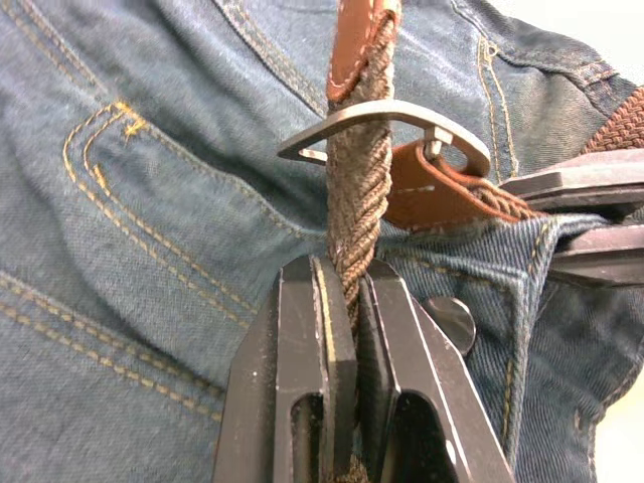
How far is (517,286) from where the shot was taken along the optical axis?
3.50 inches

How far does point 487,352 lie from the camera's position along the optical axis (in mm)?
93

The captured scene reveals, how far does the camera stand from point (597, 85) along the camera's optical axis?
0.213m

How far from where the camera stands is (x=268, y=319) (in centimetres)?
6.8

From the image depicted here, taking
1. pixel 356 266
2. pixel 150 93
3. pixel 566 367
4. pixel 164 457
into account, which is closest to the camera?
pixel 356 266

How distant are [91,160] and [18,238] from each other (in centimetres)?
3.8

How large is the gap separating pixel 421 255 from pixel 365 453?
54 millimetres

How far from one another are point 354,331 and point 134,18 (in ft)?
0.631

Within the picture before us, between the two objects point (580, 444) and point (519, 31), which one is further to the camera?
point (519, 31)

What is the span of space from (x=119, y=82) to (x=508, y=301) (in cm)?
17.4

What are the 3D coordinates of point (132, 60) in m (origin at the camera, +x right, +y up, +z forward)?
(-0.085, 0.080, 0.177)

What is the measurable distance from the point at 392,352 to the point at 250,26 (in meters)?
0.190

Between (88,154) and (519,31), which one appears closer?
(88,154)

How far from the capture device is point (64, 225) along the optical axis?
5.43 inches

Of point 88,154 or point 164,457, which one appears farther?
point 88,154

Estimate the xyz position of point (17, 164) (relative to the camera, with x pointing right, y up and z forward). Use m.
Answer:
(-0.114, 0.028, 0.148)

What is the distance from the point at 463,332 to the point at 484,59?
189 millimetres

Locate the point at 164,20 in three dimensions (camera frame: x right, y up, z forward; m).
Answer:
(-0.075, 0.106, 0.189)

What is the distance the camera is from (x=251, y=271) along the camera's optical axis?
13.8 cm

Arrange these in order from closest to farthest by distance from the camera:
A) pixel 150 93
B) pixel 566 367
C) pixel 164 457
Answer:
pixel 164 457
pixel 566 367
pixel 150 93

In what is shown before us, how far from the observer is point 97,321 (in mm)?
125

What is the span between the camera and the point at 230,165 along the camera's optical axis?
159mm

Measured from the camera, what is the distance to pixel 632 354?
0.140 m
